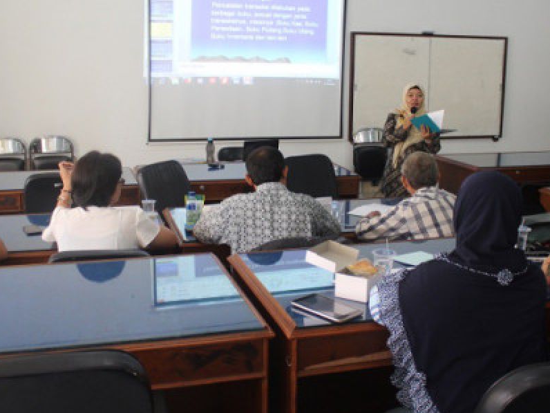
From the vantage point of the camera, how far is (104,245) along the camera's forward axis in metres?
2.86

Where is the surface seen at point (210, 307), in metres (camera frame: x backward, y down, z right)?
(-2.06, 0.30, -0.19)

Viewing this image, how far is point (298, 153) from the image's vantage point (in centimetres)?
722

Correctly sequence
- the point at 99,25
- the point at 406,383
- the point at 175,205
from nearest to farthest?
the point at 406,383
the point at 175,205
the point at 99,25

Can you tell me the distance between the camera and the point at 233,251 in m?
3.10

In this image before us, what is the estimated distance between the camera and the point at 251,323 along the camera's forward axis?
6.37 ft

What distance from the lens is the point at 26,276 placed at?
90.0 inches

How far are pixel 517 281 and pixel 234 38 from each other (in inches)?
216

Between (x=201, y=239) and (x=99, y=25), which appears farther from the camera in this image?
(x=99, y=25)

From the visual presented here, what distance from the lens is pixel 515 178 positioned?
5681 mm

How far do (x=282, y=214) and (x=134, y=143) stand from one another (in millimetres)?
4029

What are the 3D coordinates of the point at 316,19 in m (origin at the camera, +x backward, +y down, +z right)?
(-7.04, -1.95, 0.44)

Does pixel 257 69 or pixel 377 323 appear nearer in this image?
pixel 377 323

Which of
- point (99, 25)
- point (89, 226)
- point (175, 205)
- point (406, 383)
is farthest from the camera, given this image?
point (99, 25)

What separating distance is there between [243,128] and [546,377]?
5913 mm

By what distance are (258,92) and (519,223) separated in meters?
5.43

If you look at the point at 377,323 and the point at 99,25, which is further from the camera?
the point at 99,25

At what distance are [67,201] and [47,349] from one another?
1.53 metres

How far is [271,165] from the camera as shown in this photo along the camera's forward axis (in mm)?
3156

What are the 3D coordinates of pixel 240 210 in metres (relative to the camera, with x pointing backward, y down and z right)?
(-3.06, 0.02, -0.16)

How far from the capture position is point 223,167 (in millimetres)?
5191

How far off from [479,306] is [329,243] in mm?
934

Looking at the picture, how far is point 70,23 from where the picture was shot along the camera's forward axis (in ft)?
20.8
